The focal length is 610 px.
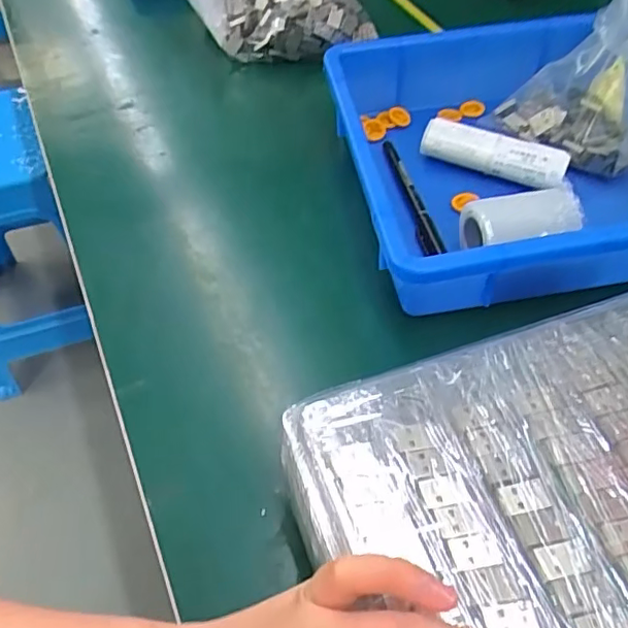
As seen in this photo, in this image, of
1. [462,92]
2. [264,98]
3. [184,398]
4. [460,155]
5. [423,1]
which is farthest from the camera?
[423,1]

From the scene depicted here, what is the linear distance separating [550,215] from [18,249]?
1.466 metres

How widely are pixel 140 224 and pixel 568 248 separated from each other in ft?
0.993

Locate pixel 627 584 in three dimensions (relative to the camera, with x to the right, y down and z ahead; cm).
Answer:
(11.1, 9.6, 21.5)

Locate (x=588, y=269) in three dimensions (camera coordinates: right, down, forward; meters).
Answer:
(0.164, -0.026, 0.363)

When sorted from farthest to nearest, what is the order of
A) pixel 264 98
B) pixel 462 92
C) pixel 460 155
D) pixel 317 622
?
1. pixel 264 98
2. pixel 462 92
3. pixel 460 155
4. pixel 317 622

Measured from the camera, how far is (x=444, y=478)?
240 millimetres

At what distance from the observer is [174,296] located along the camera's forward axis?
0.419 m

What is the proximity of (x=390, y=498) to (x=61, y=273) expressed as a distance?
1446 mm

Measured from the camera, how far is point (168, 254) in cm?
44.3

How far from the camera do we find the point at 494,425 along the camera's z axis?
25.3 centimetres

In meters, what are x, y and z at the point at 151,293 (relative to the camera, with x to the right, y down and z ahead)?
(-0.114, -0.014, 0.422)

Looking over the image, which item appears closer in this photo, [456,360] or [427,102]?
[456,360]

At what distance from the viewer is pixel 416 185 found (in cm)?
44.4

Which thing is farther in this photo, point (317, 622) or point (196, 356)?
point (196, 356)

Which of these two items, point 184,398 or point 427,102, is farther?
point 427,102

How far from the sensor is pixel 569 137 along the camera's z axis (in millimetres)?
448

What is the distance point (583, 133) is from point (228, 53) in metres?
0.332

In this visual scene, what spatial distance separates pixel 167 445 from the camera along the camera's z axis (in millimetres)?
345

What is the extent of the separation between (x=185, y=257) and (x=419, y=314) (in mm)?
175

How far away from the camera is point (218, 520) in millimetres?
315

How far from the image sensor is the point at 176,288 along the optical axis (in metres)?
0.423

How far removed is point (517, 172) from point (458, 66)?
0.117m
